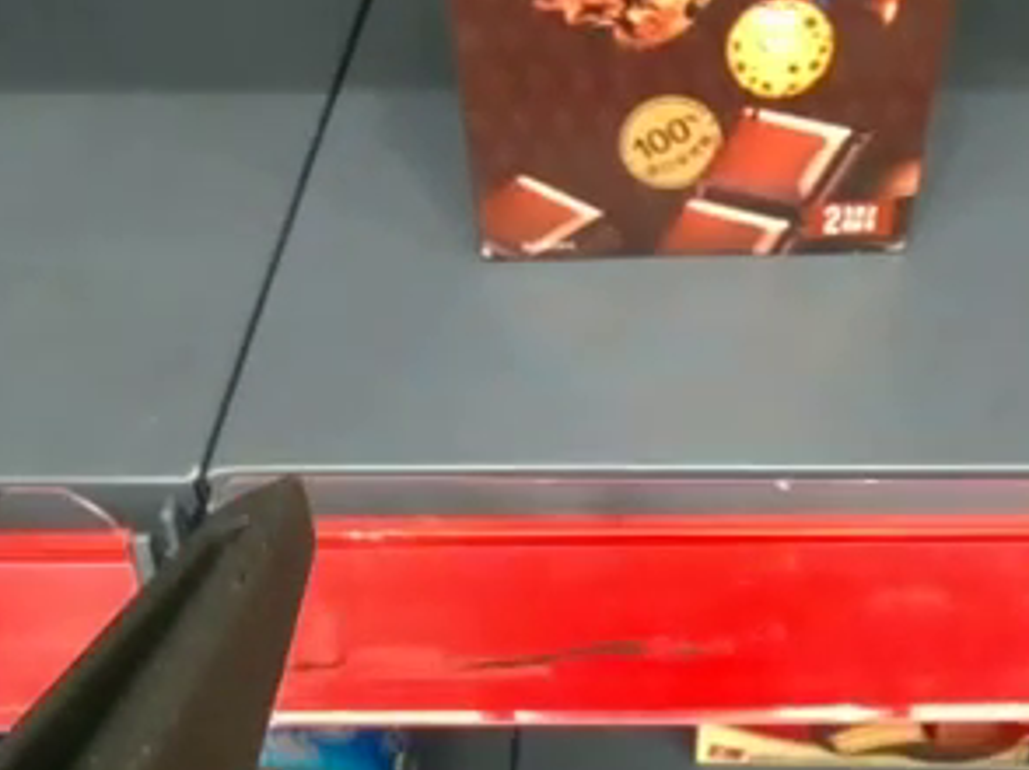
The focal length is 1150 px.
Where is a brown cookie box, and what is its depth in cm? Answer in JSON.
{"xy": [701, 85], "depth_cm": 21.9}
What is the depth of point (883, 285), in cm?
24.2
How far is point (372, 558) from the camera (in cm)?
20.9
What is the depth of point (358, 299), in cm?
23.8
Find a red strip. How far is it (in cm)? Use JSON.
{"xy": [719, 610], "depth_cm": 21.3}
